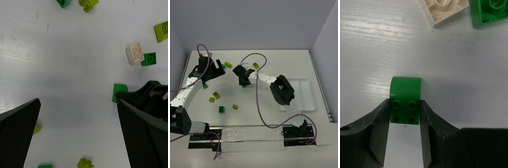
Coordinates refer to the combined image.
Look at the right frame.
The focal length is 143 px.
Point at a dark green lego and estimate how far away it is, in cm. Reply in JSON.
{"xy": [405, 99], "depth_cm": 13.5}
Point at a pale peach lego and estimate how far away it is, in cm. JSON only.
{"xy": [445, 9], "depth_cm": 12.0}
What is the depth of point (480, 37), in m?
0.138
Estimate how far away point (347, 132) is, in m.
0.065
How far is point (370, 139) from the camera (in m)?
0.072
